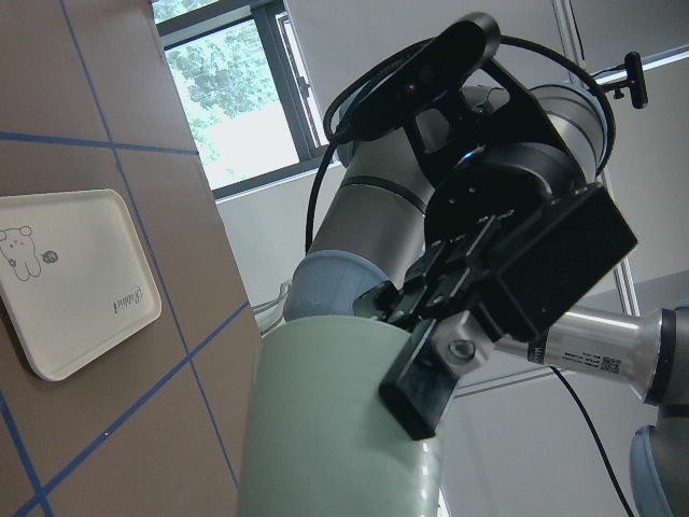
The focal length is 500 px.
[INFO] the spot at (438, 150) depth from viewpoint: 29.0 centimetres
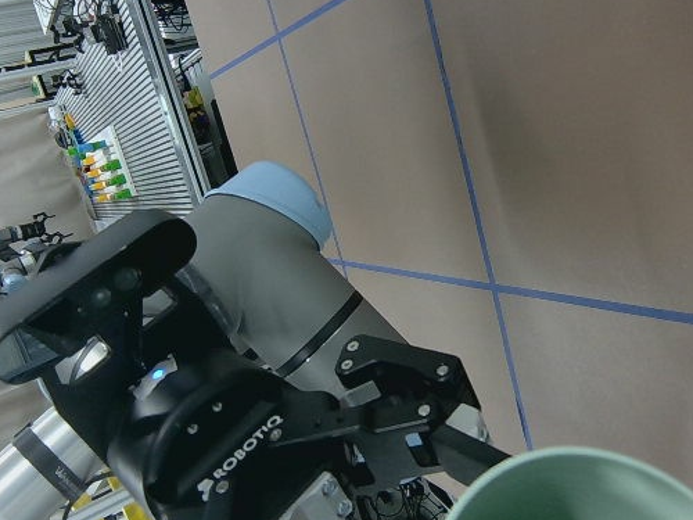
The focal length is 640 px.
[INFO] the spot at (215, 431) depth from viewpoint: 26.4 centimetres
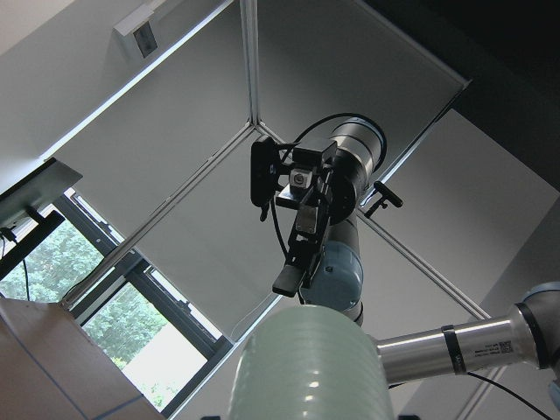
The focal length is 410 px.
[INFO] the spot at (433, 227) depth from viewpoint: 273.4 centimetres
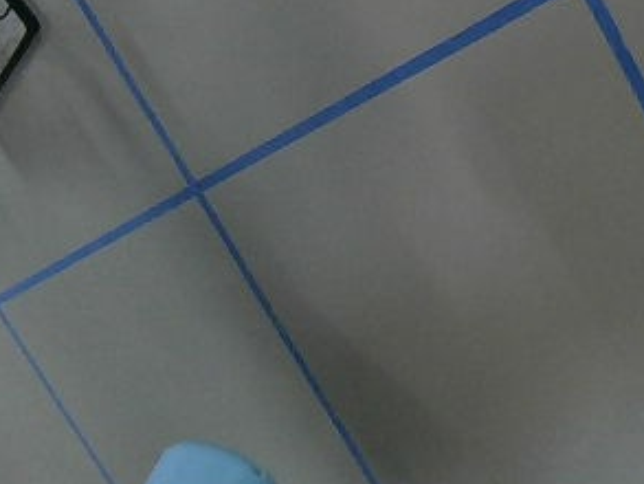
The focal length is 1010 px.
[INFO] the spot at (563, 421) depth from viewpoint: 67.5 centimetres
